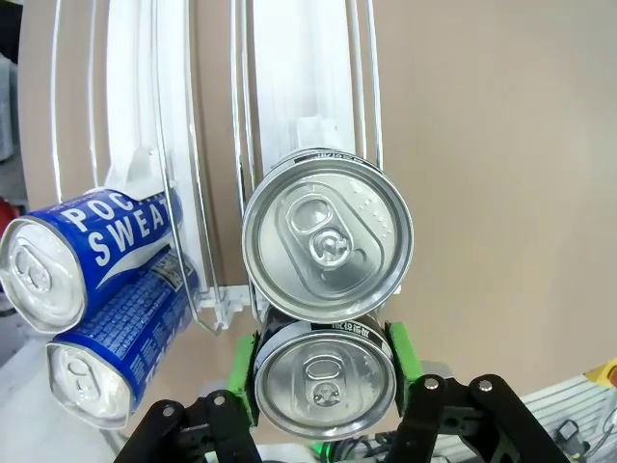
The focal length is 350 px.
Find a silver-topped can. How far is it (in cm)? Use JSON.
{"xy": [327, 384], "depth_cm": 12.3}
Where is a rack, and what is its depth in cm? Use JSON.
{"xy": [289, 87], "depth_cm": 22.0}
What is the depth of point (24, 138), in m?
0.216
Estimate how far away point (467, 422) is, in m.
0.092
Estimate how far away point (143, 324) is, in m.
0.158
